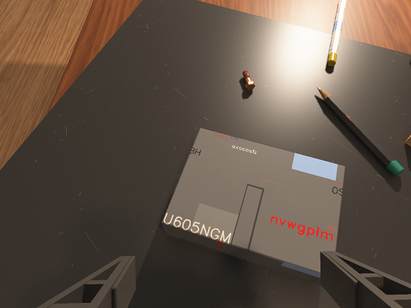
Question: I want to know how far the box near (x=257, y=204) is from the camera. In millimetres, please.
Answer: 238 millimetres

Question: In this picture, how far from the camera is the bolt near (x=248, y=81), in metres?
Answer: 0.335 metres

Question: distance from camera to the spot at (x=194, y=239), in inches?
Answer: 9.6 inches

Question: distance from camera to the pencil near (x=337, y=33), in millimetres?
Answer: 371 millimetres

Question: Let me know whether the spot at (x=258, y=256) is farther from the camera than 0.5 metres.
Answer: no

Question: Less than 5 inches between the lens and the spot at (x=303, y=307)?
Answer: no

